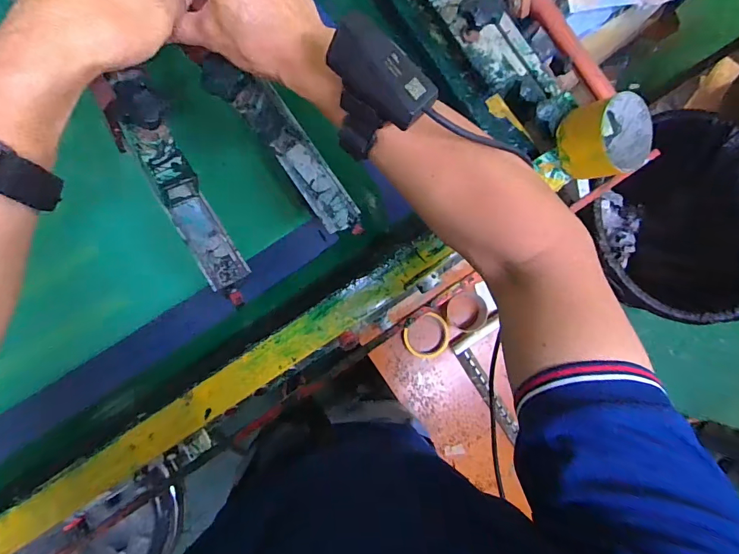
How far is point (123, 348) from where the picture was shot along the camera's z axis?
496 mm

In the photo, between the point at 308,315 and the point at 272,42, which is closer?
the point at 272,42

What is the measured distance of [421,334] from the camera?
2.774 feet

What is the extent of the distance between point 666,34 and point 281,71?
1.765 meters

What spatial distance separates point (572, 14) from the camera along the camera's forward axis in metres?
0.948

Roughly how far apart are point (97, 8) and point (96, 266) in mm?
347

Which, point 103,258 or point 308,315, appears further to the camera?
point 103,258

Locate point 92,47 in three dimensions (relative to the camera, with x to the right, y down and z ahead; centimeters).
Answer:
(-15.8, -13.1, 23.4)

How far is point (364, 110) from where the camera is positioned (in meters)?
0.282

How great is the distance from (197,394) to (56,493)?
6.72 inches

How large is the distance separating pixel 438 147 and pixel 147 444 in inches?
16.31

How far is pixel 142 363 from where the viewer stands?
1.663ft

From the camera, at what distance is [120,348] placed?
0.495m

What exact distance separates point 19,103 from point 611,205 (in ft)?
4.578

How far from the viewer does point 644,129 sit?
1.464 feet

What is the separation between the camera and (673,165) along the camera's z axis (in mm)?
1135

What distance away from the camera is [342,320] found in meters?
0.450

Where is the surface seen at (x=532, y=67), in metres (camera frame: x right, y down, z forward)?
(0.199, -0.255, 0.499)

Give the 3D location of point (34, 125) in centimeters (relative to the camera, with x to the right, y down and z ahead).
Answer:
(-18.0, -8.2, 22.0)

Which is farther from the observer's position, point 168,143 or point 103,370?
point 103,370

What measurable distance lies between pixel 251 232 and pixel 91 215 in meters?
0.182

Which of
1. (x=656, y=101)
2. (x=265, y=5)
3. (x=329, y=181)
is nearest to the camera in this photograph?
(x=265, y=5)

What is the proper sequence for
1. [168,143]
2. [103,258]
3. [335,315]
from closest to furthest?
[168,143], [335,315], [103,258]
